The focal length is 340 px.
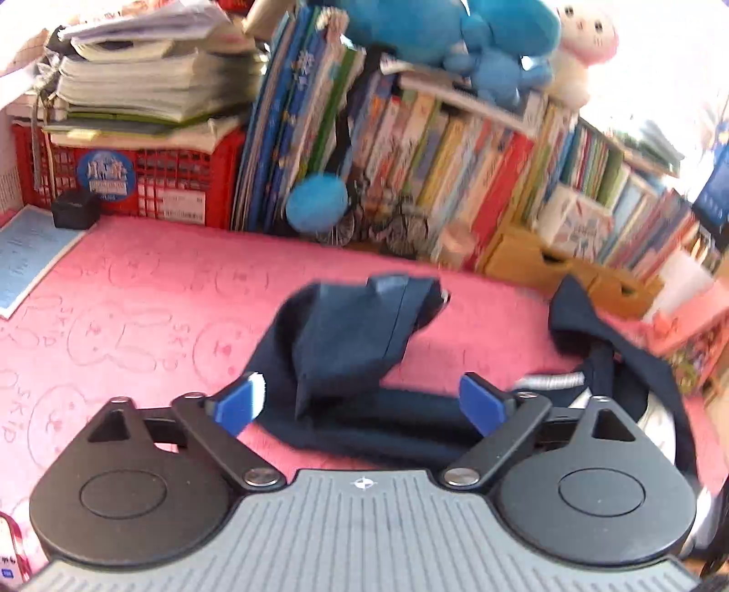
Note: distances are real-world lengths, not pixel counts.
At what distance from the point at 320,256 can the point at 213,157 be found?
176 mm

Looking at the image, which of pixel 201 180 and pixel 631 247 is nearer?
pixel 201 180

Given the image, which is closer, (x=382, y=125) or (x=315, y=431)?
(x=315, y=431)

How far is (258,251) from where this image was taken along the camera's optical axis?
38.8 centimetres

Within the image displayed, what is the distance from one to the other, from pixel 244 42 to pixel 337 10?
0.100 m

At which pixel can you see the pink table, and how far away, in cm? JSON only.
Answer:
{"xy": [137, 296], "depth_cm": 28.1}

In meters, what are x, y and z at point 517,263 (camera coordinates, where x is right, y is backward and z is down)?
(0.238, -0.487, -0.048)

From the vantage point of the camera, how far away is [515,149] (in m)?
0.393

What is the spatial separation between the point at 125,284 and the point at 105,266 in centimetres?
4.3

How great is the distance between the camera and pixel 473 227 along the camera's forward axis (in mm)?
471

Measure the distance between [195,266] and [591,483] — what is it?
372 millimetres

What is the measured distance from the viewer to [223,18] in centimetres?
24.0

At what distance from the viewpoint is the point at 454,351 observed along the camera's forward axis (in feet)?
1.194

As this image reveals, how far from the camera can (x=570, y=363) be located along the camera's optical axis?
1.349 ft

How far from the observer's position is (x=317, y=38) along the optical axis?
0.898 feet

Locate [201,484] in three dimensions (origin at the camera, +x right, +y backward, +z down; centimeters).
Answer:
(-3.1, -5.3, 3.6)

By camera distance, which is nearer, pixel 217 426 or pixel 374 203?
pixel 217 426

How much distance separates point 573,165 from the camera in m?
0.456
